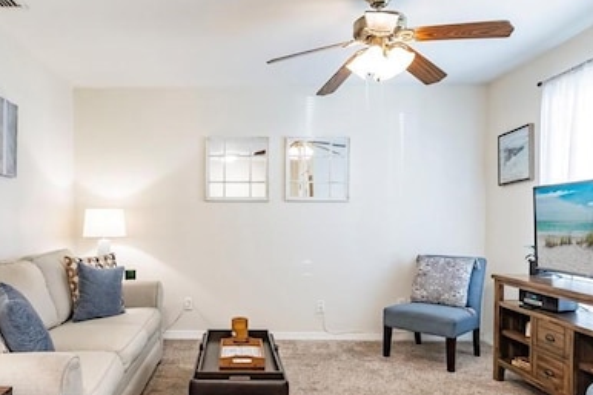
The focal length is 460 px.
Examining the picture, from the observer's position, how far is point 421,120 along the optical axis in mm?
4792

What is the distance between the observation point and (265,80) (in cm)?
443

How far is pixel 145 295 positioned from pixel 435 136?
3176 millimetres

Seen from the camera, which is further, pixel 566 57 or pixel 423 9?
pixel 566 57

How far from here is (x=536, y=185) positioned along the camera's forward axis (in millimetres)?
4024

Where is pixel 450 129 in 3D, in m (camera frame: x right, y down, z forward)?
(1.48, -0.65, 4.82)

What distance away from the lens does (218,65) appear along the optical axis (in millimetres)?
3953

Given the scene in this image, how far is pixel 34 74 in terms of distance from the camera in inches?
141

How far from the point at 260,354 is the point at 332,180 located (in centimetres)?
250

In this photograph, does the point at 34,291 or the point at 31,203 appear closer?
the point at 34,291

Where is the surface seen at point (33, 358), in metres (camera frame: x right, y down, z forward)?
(-0.97, 0.59, 1.55)

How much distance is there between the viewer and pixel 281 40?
3.45 m

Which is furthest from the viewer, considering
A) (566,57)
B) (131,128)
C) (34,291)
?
(131,128)

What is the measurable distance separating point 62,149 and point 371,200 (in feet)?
9.88

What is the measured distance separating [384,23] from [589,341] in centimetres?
217

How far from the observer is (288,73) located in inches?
166

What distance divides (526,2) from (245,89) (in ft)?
8.00

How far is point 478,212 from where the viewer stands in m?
4.82

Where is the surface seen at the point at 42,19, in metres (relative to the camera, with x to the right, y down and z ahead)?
(-1.68, -1.17, 2.93)

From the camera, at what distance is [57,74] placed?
13.2ft

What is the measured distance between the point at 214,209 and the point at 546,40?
303 centimetres

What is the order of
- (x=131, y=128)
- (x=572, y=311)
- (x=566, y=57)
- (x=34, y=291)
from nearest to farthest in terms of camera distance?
(x=34, y=291), (x=572, y=311), (x=566, y=57), (x=131, y=128)

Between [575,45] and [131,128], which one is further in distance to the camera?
[131,128]
